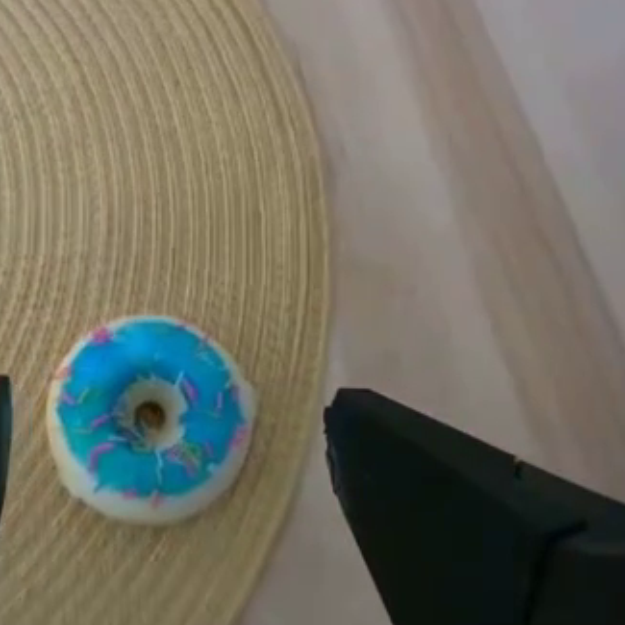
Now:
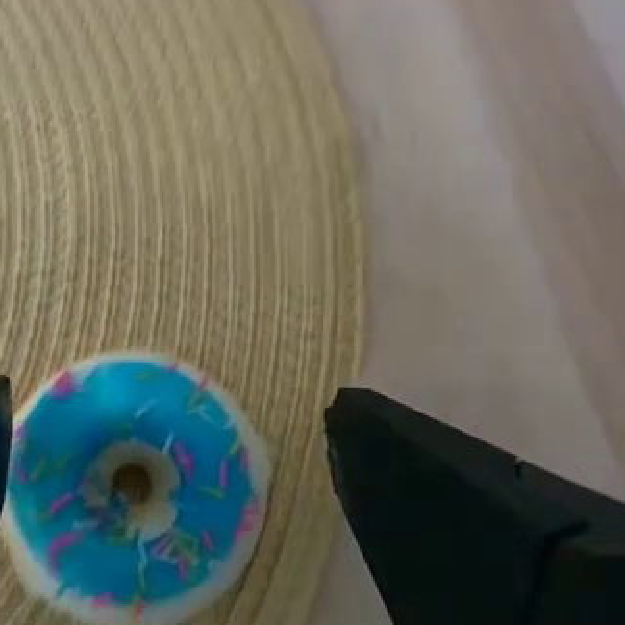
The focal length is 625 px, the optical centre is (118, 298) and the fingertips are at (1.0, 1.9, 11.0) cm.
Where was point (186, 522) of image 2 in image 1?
[191, 436]
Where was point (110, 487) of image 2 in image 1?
[134, 416]
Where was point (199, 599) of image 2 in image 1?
[201, 497]
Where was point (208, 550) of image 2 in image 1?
[208, 457]
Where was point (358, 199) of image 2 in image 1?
[326, 205]
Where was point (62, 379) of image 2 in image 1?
[99, 333]
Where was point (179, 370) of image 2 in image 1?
[187, 328]
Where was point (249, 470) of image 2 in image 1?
[239, 402]
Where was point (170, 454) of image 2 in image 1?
[180, 388]
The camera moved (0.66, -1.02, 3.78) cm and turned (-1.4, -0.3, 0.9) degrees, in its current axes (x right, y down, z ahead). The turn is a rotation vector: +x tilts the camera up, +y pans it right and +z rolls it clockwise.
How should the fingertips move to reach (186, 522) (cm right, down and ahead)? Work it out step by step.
In image 1: (191, 436)
Lens distortion: small
Without the rotation = (191, 436) rotated by (1.4, 0.3, -0.9) degrees = (196, 419)
Disparity in y = 419 − 522 = -103 px
Pixels from centre = 419 − 298 = 121 px
Depth = (focal length × move down − pixels from centre × move ahead) / disparity = (625 × (-1.02) − 121 × 3.78) / (-103) = (-637.5 − 457.38) / (-103) = -1094.88 / (-103) = 10.6 cm
Right of the camera = (x − centre x) × depth / focal length = (186 − 118) × 10.6 / 625 = 1.2 cm
Down from the camera = (y − centre y) × depth / focal length = (522 − 298) × 10.6 / 625 = 3.8 cm
From the fingertips = (right, down, depth) − fingertips = (1.2, 3.8, 10.6) − (1.0, 1.9, 11.0) = (0.2, 1.9, -0.4) cm
If I closed now, would that point be between the fingertips? maybe
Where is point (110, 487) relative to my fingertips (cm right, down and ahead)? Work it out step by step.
In image 1: (134, 416)
Lens distortion: small
Without the rotation = (134, 416) rotated by (1.4, 0.3, -0.9) degrees = (139, 400)
Disparity in y = 400 − 487 = -87 px
Pixels from centre = 400 − 298 = 102 px
Depth = (focal length × move down − pixels from centre × move ahead) / disparity = (625 × (-1.02) − 102 × 3.78) / (-87) = (-637.5 − 385.56) / (-87) = -1023.06 / (-87) = 11.8 cm
Right of the camera = (x − centre x) × depth / focal length = (110 − 118) × 11.8 / 625 = -0.2 cm
Down from the camera = (y − centre y) × depth / focal length = (487 − 298) × 11.8 / 625 = 3.6 cm
From the fingertips = (right, down, depth) − fingertips = (-0.2, 3.6, 11.8) − (1.0, 1.9, 11.0) = (-1.2, 1.7, 0.8) cm
If I closed now, would that point be between the fingertips? maybe
